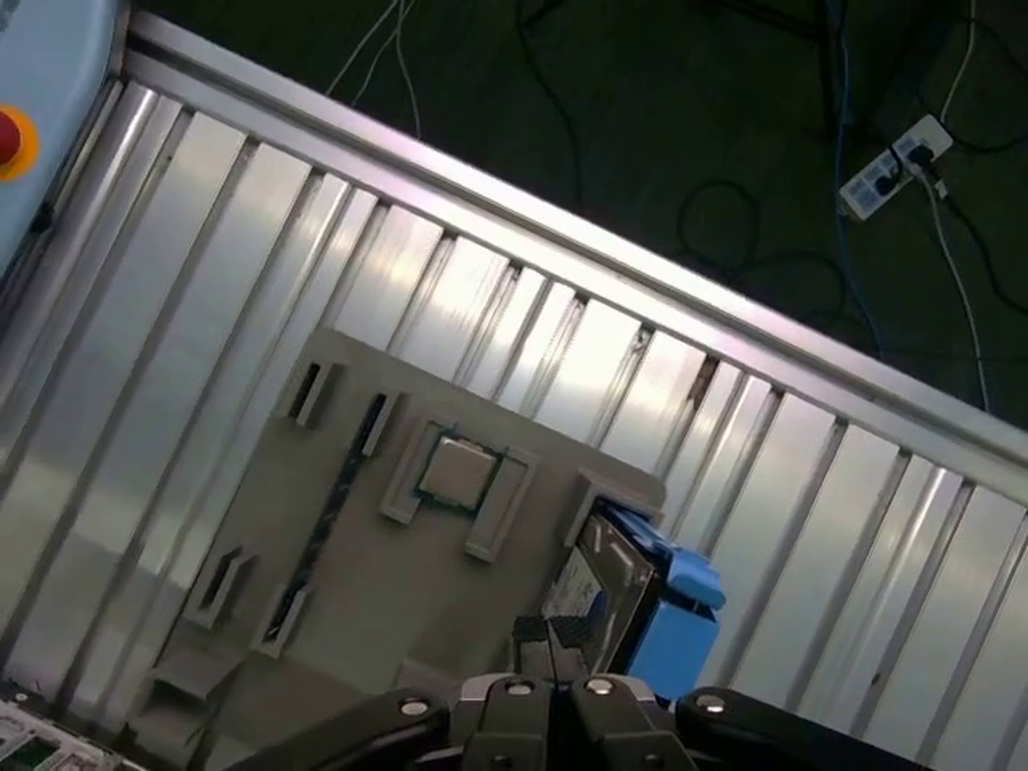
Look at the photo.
Held up as a printed transparency and seen from its printed side, which side of the square chip at <456, 474> would the disk be on, right or left? -> right
With equal real widths, which would appear wider in the image: the square chip at <456, 474> or the disk? -> the disk
Coming at the square chip at <456, 474> from the same side as the disk: is that the right or left in the camera image? -> right
Scanning the photo from top to bottom, do you reach the disk before the square chip at <456, 474>? -> no
